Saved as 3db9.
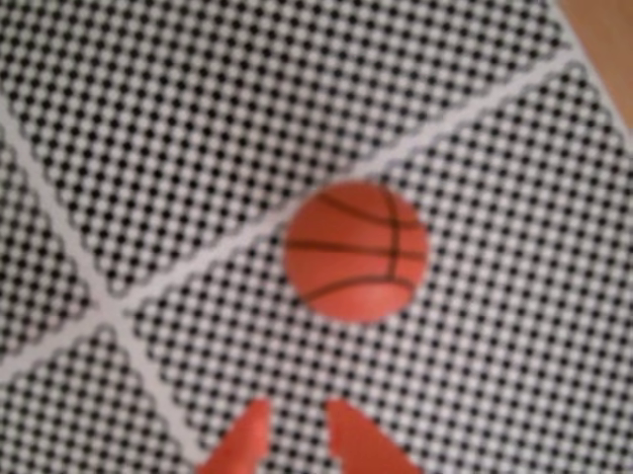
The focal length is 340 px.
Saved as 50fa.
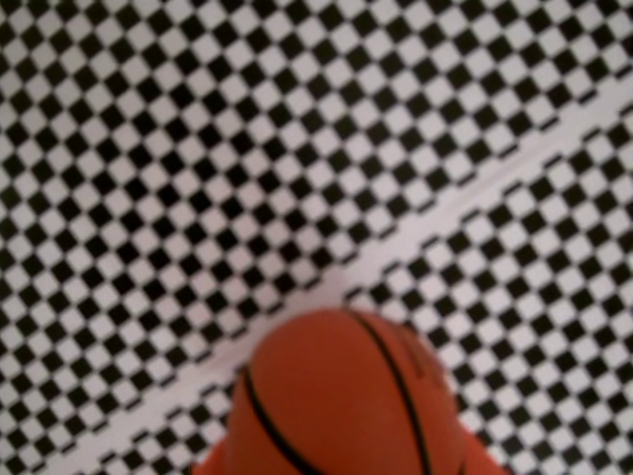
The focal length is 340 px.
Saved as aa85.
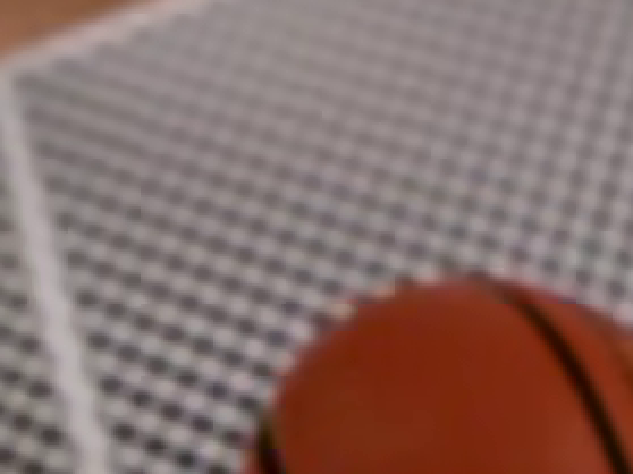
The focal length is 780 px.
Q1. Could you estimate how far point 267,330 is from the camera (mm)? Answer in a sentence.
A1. From where the picture was taken, point 267,330 is about 223 millimeters away.

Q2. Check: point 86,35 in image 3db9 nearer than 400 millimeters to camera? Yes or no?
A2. yes

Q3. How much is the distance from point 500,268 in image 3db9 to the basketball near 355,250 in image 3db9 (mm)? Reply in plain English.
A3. Straight-line distance, point 500,268 in image 3db9 to the basketball near 355,250 in image 3db9: 101 millimeters.

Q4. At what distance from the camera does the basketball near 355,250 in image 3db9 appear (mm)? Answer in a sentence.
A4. The camera's distance to the basketball near 355,250 in image 3db9 comes out to 112 millimeters.

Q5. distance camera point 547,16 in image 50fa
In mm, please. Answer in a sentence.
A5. From where the picture was taken, point 547,16 in image 50fa is about 86 millimeters away.

